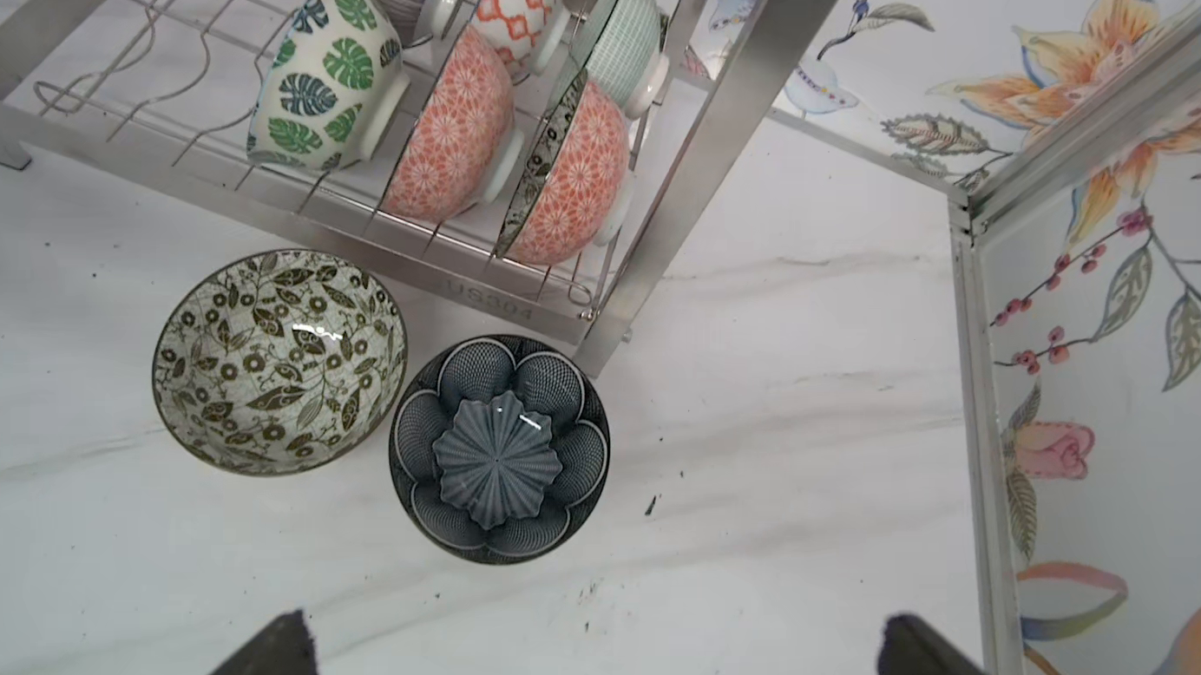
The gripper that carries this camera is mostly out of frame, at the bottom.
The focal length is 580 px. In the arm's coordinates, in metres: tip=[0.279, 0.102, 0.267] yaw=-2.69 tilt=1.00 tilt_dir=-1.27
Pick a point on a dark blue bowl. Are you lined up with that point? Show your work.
Dark blue bowl: at (498, 449)
Where the gripper would land if lowered vertically: (470, 662)
Error right in the picture ≈ 0.005 m
Error up in the picture ≈ 0.103 m
Picture right, in the arm's axes = (cos(yaw), sin(yaw)) = (cos(-2.69), sin(-2.69)) = (-0.900, -0.436)
Picture up, in the arm's axes = (-sin(yaw), cos(yaw)) = (0.436, -0.900)
Move = error right × picture right + error up × picture up = 0.005 × (-0.900, -0.436) + 0.103 × (0.436, -0.900) = (0.040, -0.095) m
New position = tip + move = (0.279, 0.102) + (0.040, -0.095) = (0.319, 0.007) m
Length of the move = √(0.040² + (-0.095)²) = 0.103 m
Lined up (within 0.02 m)? 0.103 ≥ 0.02, so no
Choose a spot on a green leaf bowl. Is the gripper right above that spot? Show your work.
Green leaf bowl: at (320, 76)
Where the gripper would land if lowered vertically: (470, 662)
Error right in the picture ≈ -0.108 m
Error up in the picture ≈ 0.245 m
Picture right, in the arm's axes = (cos(yaw), sin(yaw)) = (cos(-2.69), sin(-2.69)) = (-0.900, -0.436)
Picture up, in the arm's axes = (-sin(yaw), cos(yaw)) = (0.436, -0.900)
Move = error right × picture right + error up × picture up = -0.108 × (-0.900, -0.436) + 0.245 × (0.436, -0.900) = (0.204, -0.173) m
New position = tip + move = (0.279, 0.102) + (0.204, -0.173) = (0.483, -0.071) m
Length of the move = √(0.204² + (-0.173)²) = 0.267 m
Lined up (within 0.02 m)? 0.267 ≥ 0.02, so no
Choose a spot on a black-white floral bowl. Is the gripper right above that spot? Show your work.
Black-white floral bowl: at (281, 358)
Where the gripper would land if lowered vertically: (470, 662)
Error right in the picture ≈ -0.124 m
Error up in the picture ≈ 0.146 m
Picture right, in the arm's axes = (cos(yaw), sin(yaw)) = (cos(-2.69), sin(-2.69)) = (-0.900, -0.436)
Picture up, in the arm's axes = (-sin(yaw), cos(yaw)) = (0.436, -0.900)
Move = error right × picture right + error up × picture up = -0.124 × (-0.900, -0.436) + 0.146 × (0.436, -0.900) = (0.175, -0.077) m
New position = tip + move = (0.279, 0.102) + (0.175, -0.077) = (0.454, 0.025) m
Length of the move = √(0.175² + (-0.077)²) = 0.191 m
Lined up (within 0.02 m)? 0.191 ≥ 0.02, so no
